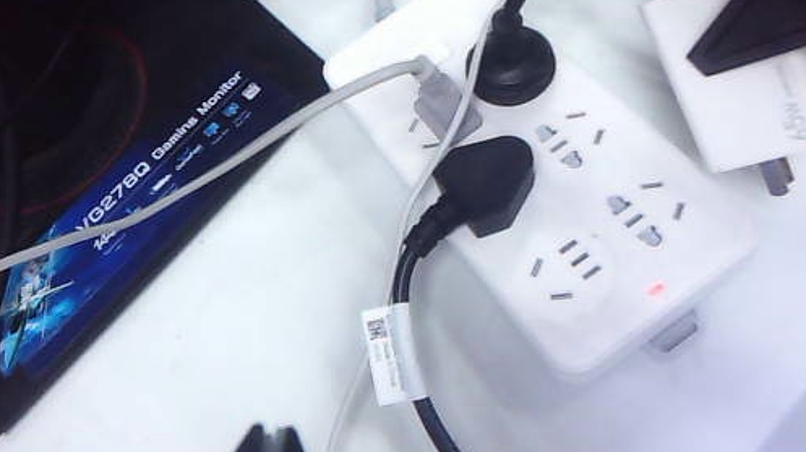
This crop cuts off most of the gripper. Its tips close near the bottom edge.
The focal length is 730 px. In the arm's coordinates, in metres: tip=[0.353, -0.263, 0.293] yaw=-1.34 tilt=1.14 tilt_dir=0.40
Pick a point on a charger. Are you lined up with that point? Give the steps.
Charger: at (751, 78)
Going straight down, the gripper lands: below the picture
Offset right in the picture ≈ 0.103 m
Offset up in the picture ≈ 0.135 m
Picture right, in the arm's axes = (cos(yaw), sin(yaw)) = (cos(-1.34), sin(-1.34)) = (0.229, -0.973)
Picture up, in the arm's axes = (-sin(yaw), cos(yaw)) = (0.973, 0.229)
Move = offset right × picture right + offset up × picture up = 0.103 × (0.229, -0.973) + 0.135 × (0.973, 0.229) = (0.155, -0.069) m
New position = tip + move = (0.353, -0.263) + (0.155, -0.069) = (0.508, -0.332) m
Length of the move = √(0.155² + (-0.069)²) = 0.170 m
Lined up (within 0.02 m)? 0.170 ≥ 0.02, so no
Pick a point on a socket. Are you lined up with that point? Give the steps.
Socket: at (592, 230)
Going straight down, the gripper lands: below the picture
Offset right in the picture ≈ 0.044 m
Offset up in the picture ≈ 0.108 m
Picture right, in the arm's axes = (cos(yaw), sin(yaw)) = (cos(-1.34), sin(-1.34)) = (0.229, -0.973)
Picture up, in the arm's axes = (-sin(yaw), cos(yaw)) = (0.973, 0.229)
Move = offset right × picture right + offset up × picture up = 0.044 × (0.229, -0.973) + 0.108 × (0.973, 0.229) = (0.115, -0.018) m
New position = tip + move = (0.353, -0.263) + (0.115, -0.018) = (0.468, -0.281) m
Length of the move = √(0.115² + (-0.018)²) = 0.116 m
Lined up (within 0.02 m)? 0.116 ≥ 0.02, so no
